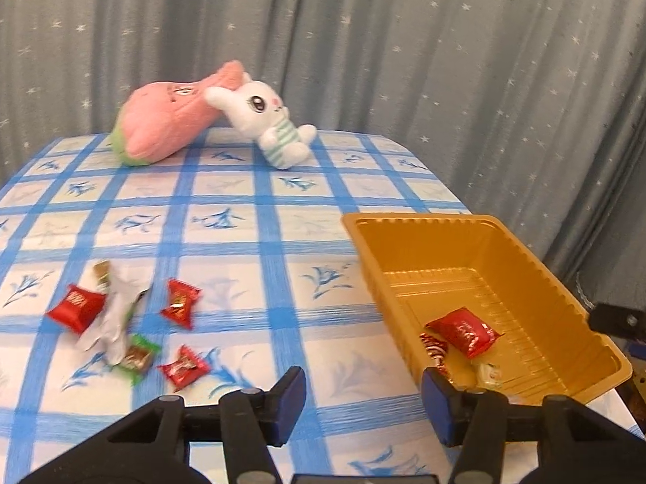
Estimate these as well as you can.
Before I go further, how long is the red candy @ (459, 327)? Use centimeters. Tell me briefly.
5.2 cm end to end.

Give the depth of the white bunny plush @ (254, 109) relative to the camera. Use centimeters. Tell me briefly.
47.9 cm, roughly.

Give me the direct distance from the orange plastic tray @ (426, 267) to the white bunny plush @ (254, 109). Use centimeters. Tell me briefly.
Straight line: 33.0 cm.

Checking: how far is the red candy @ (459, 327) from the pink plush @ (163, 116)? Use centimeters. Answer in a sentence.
They're about 49.3 cm apart.

